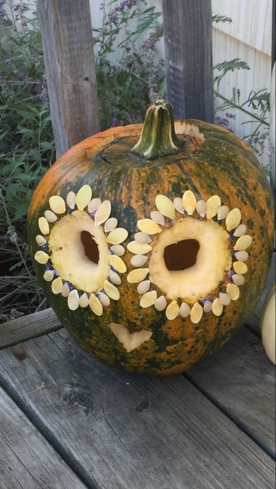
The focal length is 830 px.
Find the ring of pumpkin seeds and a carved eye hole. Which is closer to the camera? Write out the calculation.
Ring of pumpkin seeds: at (156, 228), depth: about 88.7 cm
Carved eye hole: at (181, 255), depth: about 98.0 cm
Compare the depths: 88.7 < 98.0
Answer: ring of pumpkin seeds
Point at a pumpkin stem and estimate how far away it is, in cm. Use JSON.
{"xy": [158, 132], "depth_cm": 92.0}
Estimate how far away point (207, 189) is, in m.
0.905
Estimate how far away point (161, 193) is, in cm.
90.2
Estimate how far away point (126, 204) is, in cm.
90.4
